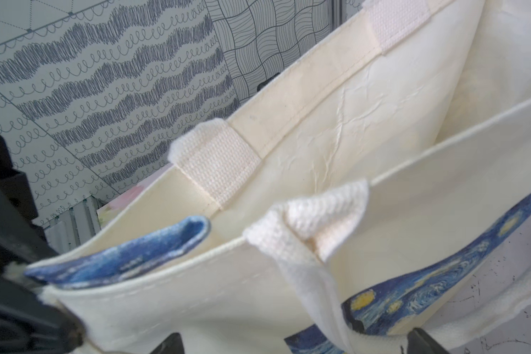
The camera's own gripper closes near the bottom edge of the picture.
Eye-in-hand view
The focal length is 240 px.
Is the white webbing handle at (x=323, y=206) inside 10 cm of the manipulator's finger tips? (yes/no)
yes
